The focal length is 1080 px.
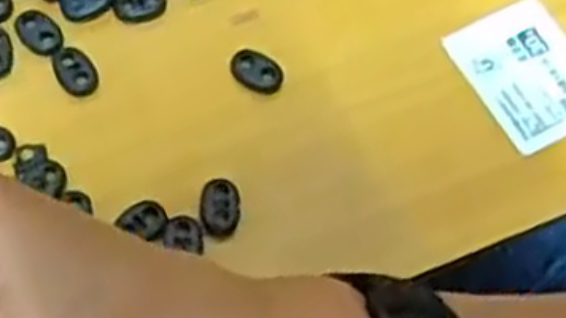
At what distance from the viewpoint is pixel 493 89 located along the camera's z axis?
447 millimetres

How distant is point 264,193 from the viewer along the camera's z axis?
41.0 centimetres

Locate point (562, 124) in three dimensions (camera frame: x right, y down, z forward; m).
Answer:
(0.111, -0.014, 0.441)

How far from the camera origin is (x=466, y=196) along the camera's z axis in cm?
42.3

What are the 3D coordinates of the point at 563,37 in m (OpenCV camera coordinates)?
(0.116, -0.051, 0.457)

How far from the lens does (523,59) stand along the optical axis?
0.45 m

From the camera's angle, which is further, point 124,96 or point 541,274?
point 541,274

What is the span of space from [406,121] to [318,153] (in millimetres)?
41

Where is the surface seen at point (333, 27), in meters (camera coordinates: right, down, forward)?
(0.021, -0.054, 0.447)

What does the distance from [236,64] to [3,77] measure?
92 mm

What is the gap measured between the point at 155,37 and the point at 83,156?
0.06m

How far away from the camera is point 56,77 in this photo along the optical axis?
1.372 ft

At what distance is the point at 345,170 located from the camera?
16.37 inches

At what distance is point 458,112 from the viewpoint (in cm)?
44.1

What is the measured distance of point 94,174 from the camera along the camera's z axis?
40.4 cm

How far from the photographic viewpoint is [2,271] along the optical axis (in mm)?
255

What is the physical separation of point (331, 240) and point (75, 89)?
0.12m

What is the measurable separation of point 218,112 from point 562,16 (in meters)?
0.15

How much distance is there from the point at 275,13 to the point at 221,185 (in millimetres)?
82

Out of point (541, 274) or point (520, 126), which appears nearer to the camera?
point (520, 126)
